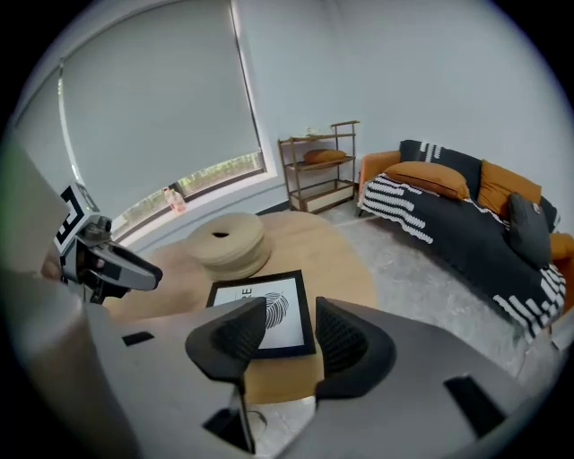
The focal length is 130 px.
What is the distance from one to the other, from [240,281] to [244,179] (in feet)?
4.497

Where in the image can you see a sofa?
[465, 215]

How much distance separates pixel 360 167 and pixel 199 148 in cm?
183.8

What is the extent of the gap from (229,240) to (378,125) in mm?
1844

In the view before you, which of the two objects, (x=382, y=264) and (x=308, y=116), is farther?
(x=308, y=116)

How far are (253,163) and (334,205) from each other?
1033 mm

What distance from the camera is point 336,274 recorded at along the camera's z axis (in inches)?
10.74

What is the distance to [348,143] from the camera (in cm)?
149.0

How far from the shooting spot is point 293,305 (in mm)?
229

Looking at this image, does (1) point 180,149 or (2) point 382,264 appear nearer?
(2) point 382,264

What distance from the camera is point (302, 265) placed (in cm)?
30.7

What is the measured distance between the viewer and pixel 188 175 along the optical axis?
1052 mm

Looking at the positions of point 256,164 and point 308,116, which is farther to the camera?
point 256,164

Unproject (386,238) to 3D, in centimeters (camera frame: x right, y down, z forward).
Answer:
(77.4, 7.1, 95.6)

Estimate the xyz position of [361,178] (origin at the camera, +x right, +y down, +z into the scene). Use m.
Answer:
(0.557, -0.395, 0.939)

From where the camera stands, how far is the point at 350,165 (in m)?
1.609

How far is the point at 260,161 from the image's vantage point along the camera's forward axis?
1439mm

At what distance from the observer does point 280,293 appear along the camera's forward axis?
0.250m
